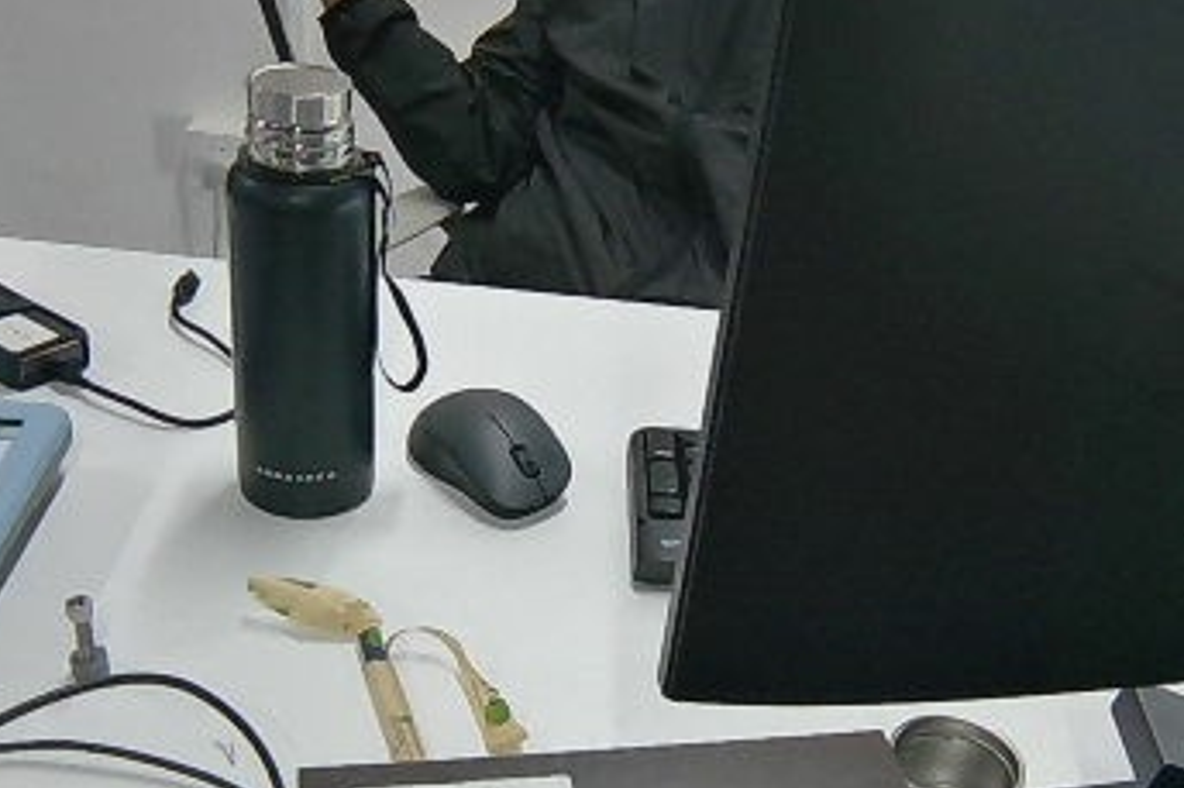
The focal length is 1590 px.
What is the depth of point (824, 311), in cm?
44.7
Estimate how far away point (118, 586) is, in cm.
76.3
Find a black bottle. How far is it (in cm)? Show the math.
Location: (297, 180)
Opposite edges: (302, 67), (302, 514)
Size in pixels = 514 - 67 = 447 px
Physical size ≈ 22.7 cm
Depth = focal length * physical size / size in pixels = 1590 * 22.7 / 447 = 80.7 cm
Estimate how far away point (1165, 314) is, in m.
0.473
